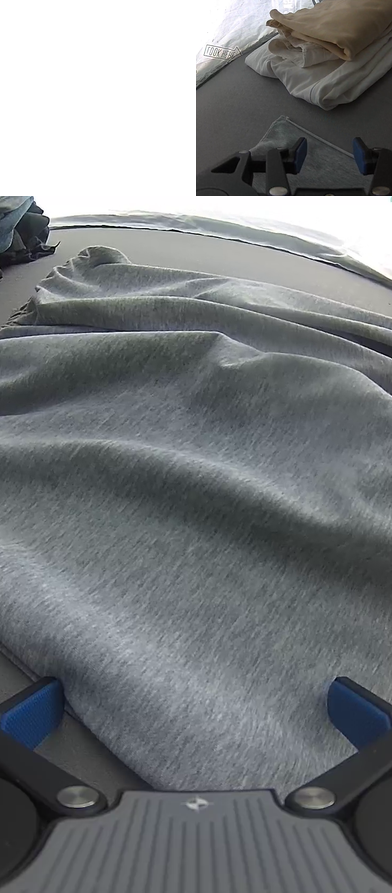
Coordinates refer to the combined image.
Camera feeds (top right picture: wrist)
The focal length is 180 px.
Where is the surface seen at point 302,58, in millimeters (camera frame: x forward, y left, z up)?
(318, -15, 71)

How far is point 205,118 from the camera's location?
0.375 m

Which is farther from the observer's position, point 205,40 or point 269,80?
point 205,40

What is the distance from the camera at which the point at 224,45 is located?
21.56 inches

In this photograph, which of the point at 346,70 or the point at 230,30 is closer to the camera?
the point at 346,70

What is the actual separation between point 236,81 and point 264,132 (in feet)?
0.725

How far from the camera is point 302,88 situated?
0.275 meters

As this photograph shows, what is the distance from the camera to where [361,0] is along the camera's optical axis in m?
0.281

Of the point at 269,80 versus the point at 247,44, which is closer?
the point at 269,80

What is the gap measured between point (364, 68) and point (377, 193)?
23.0 centimetres

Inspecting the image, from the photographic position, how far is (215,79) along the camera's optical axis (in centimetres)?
50.7

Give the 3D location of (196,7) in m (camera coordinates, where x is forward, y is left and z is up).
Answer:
(0.433, 0.316, 0.268)

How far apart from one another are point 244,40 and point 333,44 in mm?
379

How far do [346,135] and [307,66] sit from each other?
0.464 feet

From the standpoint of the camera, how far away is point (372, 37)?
255 millimetres

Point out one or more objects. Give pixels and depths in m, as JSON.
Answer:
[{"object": "printed plastic sheet", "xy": [198, 16], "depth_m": 0.452}, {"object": "tan garment", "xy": [340, 27], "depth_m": 0.253}]

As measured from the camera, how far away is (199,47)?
1.680 feet

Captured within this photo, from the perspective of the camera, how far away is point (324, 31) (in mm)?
259
